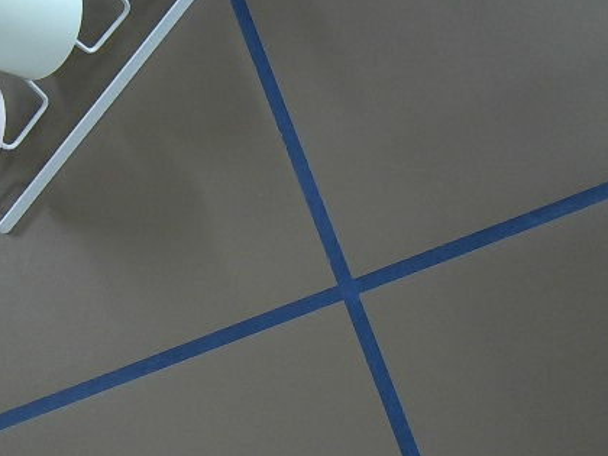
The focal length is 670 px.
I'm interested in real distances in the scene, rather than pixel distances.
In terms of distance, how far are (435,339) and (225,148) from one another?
0.184 m

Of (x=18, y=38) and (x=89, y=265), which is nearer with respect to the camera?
(x=18, y=38)

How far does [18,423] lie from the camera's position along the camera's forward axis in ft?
1.424

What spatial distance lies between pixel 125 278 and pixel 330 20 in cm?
22.1

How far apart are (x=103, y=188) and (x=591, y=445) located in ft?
1.132

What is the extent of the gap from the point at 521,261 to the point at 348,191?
115 millimetres

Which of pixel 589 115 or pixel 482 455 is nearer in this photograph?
pixel 482 455

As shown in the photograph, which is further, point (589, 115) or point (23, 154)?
point (23, 154)

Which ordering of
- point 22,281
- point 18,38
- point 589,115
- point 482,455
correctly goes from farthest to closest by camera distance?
point 22,281 > point 589,115 > point 482,455 > point 18,38

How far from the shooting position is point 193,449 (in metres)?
0.415

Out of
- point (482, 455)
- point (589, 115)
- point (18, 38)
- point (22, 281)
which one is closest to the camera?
point (18, 38)

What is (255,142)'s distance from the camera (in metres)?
0.449

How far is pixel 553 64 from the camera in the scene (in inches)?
17.01

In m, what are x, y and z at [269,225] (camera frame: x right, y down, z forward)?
(-0.022, -0.002, 0.437)

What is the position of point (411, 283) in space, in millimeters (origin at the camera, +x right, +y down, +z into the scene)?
(67, 34, 417)

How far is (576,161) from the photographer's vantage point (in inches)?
16.45

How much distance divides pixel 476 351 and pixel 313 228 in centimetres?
12.6

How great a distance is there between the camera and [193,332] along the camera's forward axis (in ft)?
1.411

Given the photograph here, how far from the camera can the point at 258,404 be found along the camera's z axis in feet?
1.363

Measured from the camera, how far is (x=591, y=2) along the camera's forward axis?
43.7 centimetres

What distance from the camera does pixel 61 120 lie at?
470 millimetres

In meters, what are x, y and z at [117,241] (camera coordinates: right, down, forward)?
(-0.124, 0.009, 0.449)

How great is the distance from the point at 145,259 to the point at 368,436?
7.17 inches
